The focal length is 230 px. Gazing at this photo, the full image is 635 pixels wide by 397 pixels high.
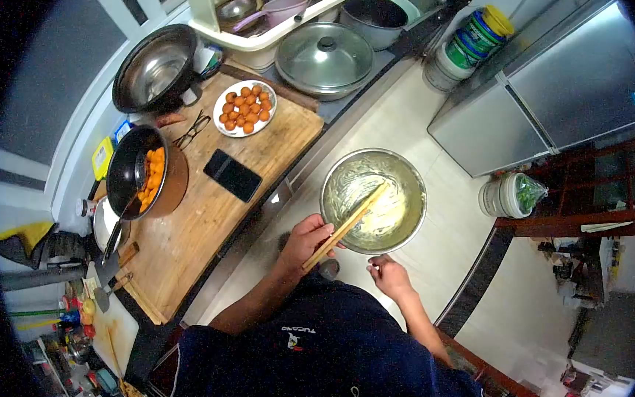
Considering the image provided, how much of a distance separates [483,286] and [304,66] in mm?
1832

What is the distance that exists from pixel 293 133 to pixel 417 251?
147.5cm

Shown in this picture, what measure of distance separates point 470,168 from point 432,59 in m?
0.914

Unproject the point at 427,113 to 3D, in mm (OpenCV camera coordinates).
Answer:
(828, -658, 1492)

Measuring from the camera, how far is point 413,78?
1.508 m

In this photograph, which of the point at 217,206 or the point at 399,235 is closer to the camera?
the point at 399,235

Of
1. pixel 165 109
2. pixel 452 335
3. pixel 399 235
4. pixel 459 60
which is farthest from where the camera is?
pixel 452 335

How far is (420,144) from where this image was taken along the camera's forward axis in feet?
5.052

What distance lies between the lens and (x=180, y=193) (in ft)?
1.791

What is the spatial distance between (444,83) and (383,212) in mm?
1543

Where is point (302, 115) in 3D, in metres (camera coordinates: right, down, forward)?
(-0.042, -0.224, 0.583)

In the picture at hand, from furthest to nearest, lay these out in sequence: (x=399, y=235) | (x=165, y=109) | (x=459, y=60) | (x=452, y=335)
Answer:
1. (x=452, y=335)
2. (x=459, y=60)
3. (x=165, y=109)
4. (x=399, y=235)

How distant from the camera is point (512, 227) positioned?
1288 millimetres

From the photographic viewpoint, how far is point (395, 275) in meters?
0.435

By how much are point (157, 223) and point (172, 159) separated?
192mm

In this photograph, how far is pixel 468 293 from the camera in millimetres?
1297

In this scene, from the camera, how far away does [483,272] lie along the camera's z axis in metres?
1.303

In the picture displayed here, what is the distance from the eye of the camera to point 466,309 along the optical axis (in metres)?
1.275

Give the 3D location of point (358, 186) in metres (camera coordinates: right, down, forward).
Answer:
(0.082, -0.024, 0.445)

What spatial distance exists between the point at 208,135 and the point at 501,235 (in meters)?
1.976

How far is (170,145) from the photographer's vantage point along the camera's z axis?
554mm

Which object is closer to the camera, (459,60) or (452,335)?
(459,60)
